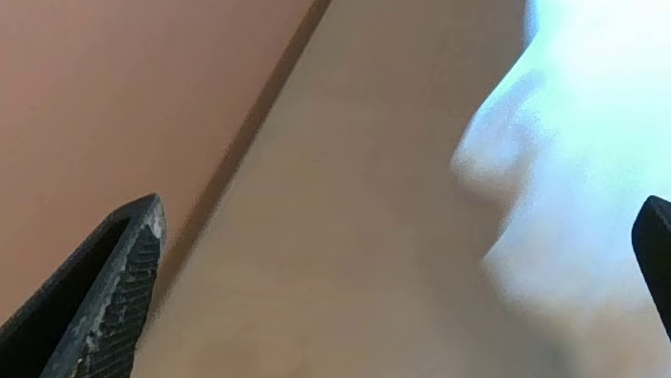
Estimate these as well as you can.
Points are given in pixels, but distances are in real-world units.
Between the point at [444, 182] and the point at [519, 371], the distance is 36.1 cm.
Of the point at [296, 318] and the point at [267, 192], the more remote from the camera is the point at [267, 192].
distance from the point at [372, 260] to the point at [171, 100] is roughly 41.4 cm
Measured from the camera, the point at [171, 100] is 103.1 cm away.
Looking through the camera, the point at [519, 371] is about 81.3 cm away.
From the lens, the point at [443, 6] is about 138.3 cm away.
